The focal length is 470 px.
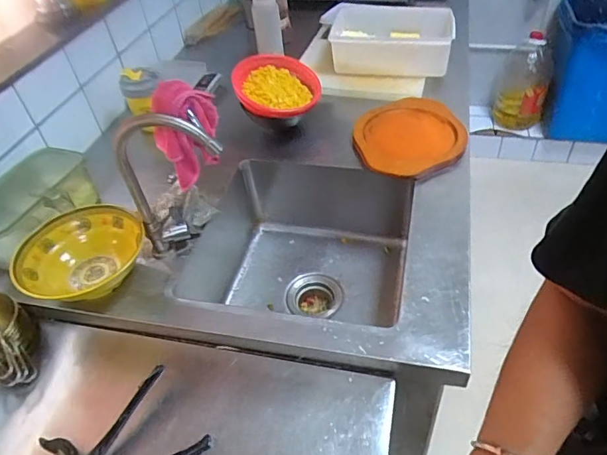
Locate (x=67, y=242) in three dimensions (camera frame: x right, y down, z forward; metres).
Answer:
(-0.379, 0.024, 0.784)

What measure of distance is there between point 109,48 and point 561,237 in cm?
102.6

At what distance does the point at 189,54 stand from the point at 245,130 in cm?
58.4

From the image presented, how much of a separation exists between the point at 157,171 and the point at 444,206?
0.607 meters

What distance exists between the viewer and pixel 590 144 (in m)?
1.872

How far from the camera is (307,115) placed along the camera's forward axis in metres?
0.965

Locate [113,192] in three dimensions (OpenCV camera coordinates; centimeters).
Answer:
(-45.1, -8.5, 115.3)

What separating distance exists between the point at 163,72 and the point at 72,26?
0.209 meters

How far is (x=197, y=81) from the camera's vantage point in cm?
119.8

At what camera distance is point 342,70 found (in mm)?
1148

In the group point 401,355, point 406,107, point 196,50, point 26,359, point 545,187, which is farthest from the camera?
point 545,187

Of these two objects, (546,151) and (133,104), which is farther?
(546,151)

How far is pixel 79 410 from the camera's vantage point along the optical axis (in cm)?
66.0

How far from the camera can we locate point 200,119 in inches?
27.67

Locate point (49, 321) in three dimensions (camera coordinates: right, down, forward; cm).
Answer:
(-39.9, 14.8, 76.6)

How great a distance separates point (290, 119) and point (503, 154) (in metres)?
1.402

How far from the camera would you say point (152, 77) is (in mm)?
1014

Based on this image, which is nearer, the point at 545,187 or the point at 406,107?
the point at 406,107

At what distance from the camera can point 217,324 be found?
2.270 ft

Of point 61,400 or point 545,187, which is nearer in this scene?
point 61,400

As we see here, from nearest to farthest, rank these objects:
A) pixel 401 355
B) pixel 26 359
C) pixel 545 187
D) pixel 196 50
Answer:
pixel 401 355
pixel 26 359
pixel 196 50
pixel 545 187

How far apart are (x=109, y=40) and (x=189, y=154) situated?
0.550m

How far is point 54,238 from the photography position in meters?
0.774
